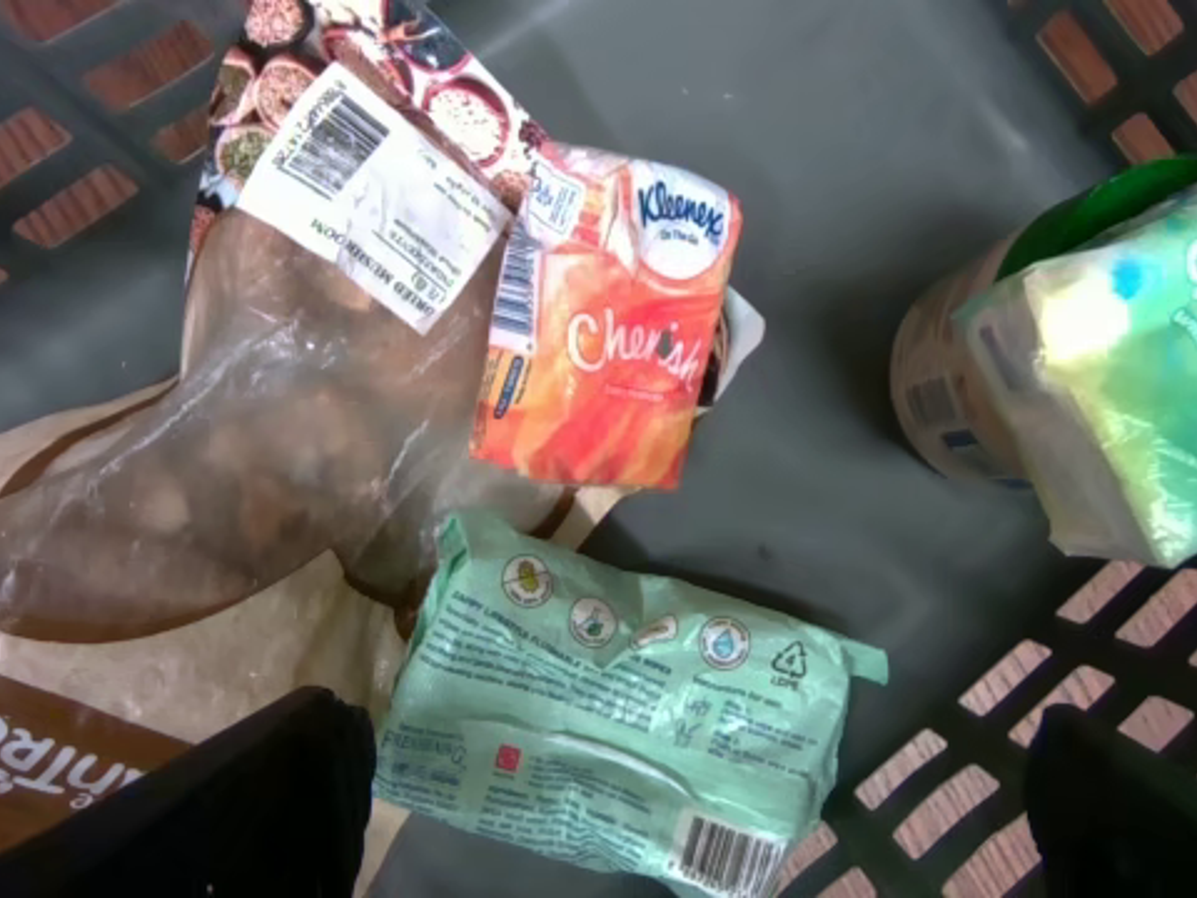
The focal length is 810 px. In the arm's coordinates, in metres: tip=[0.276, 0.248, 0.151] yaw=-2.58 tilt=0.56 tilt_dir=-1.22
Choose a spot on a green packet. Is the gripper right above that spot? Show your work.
Green packet: at (614, 727)
Where the gripper would land: (632, 625)
Error right in the image ≈ -0.003 m
Error up in the image ≈ -0.024 m
Image right, in the arm's axes = (cos(yaw), sin(yaw)) = (cos(-2.58), sin(-2.58)) = (-0.846, -0.533)
Image up, in the arm's axes = (-sin(yaw), cos(yaw)) = (0.533, -0.846)
Move = error right × image right + error up × image up = -0.003 × (-0.846, -0.533) + (-0.024) × (0.533, -0.846) = (-0.010, 0.022) m
New position = tip + move = (0.276, 0.248) + (-0.010, 0.022) = (0.266, 0.270) m
Distance to move = √((-0.010)² + 0.022²) = 0.024 m
Lined up (within 0.02 m)? 0.024 ≥ 0.02, so no
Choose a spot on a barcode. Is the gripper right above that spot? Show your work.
Barcode: at (347, 135)
Where the gripper would land: (632, 625)
Error right in the image ≈ -0.062 m
Error up in the image ≈ 0.105 m
Image right, in the arm's axes = (cos(yaw), sin(yaw)) = (cos(-2.58), sin(-2.58)) = (-0.846, -0.533)
Image up, in the arm's axes = (-sin(yaw), cos(yaw)) = (0.533, -0.846)
Move = error right × image right + error up × image up = -0.062 × (-0.846, -0.533) + 0.105 × (0.533, -0.846) = (0.108, -0.056) m
New position = tip + move = (0.276, 0.248) + (0.108, -0.056) = (0.384, 0.192) m
Distance to move = √(0.108² + (-0.056)²) = 0.122 m
Lined up (within 0.02 m)? 0.122 ≥ 0.02, so no
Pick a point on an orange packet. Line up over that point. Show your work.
Orange packet: at (624, 233)
Where the gripper would land: (632, 625)
Error right in the image ≈ -0.005 m
Error up in the image ≈ 0.087 m
Image right, in the arm's axes = (cos(yaw), sin(yaw)) = (cos(-2.58), sin(-2.58)) = (-0.846, -0.533)
Image up, in the arm's axes = (-sin(yaw), cos(yaw)) = (0.533, -0.846)
Move = error right × image right + error up × image up = -0.005 × (-0.846, -0.533) + 0.087 × (0.533, -0.846) = (0.051, -0.071) m
New position = tip + move = (0.276, 0.248) + (0.051, -0.071) = (0.327, 0.177) m
Distance to move = √(0.051² + (-0.071)²) = 0.087 m
Lined up already (within 0.02 m)? 0.087 ≥ 0.02, so no
